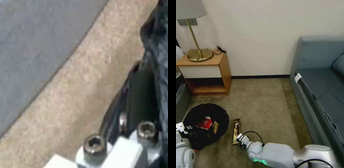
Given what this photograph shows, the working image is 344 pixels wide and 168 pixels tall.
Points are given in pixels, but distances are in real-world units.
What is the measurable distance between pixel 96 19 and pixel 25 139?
22.8 centimetres

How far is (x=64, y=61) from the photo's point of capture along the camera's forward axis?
52.6 cm

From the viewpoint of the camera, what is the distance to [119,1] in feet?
1.900

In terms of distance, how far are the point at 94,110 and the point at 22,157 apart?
130mm

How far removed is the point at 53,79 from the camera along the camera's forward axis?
519 millimetres

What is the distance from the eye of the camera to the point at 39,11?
0.437 metres

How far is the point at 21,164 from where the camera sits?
18.08 inches

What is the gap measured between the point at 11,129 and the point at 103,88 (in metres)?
0.165

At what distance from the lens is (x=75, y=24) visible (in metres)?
0.514

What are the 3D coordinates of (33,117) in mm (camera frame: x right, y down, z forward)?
(-84, 44, 492)

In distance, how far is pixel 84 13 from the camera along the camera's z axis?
523mm

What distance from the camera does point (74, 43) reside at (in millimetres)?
528

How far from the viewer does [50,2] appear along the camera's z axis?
44.6 cm

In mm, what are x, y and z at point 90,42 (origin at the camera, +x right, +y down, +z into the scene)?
(15, -64, 543)

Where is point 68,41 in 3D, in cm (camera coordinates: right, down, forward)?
(-2.7, -6.0, 51.4)
